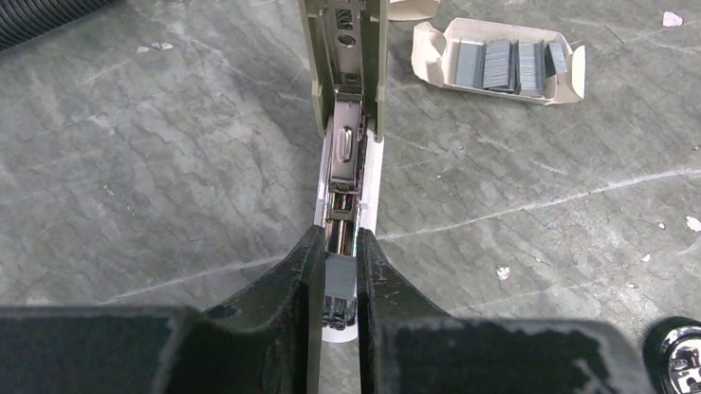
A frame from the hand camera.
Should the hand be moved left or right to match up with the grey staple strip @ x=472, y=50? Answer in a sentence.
The grey staple strip @ x=472, y=50 lies to the gripper's right.
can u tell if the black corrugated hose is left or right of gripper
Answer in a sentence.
Measured against the claw, the black corrugated hose lies left.
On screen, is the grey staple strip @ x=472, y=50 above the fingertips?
Yes.
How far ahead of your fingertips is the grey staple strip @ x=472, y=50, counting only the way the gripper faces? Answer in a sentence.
The approach depth from the fingertips to the grey staple strip @ x=472, y=50 is about 103 mm.
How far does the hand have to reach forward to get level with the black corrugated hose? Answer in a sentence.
For the fingertips to be even with the black corrugated hose, the arm must advance 118 mm.
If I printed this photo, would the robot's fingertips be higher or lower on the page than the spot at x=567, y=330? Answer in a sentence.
In the photo, the robot's fingertips appear higher than the spot at x=567, y=330.
